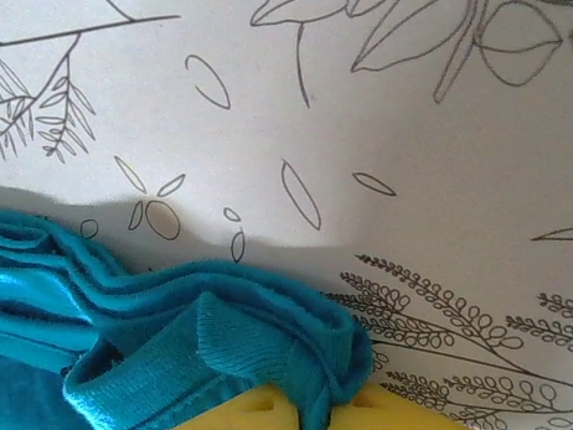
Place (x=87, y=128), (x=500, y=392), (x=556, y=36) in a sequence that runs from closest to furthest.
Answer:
(x=556, y=36), (x=500, y=392), (x=87, y=128)

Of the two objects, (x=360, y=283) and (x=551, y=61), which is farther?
(x=360, y=283)

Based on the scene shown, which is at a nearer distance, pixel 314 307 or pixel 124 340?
pixel 314 307

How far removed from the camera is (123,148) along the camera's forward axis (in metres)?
0.099

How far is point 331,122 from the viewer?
74 millimetres

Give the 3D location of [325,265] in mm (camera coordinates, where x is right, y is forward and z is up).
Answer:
(7, 87, -9)

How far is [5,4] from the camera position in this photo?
0.097 metres

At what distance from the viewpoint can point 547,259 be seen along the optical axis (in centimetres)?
6.7

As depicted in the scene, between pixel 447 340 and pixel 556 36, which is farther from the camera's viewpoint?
pixel 447 340

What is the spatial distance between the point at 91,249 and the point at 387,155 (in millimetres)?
77

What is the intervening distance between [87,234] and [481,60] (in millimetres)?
97

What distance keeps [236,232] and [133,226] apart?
28mm

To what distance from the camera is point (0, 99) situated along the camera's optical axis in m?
0.112

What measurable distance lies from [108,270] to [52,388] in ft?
0.195

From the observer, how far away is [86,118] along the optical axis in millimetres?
101

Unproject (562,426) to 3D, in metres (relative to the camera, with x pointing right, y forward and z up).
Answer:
(0.046, 0.077, -0.035)

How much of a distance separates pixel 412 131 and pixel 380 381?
0.050m

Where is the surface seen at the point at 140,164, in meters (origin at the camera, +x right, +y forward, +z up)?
(-0.029, 0.099, 0.010)

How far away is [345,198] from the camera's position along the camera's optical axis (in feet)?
0.258

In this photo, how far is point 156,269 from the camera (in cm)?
11.1

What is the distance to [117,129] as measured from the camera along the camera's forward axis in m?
0.098

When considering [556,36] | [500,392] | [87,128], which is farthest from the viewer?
[87,128]
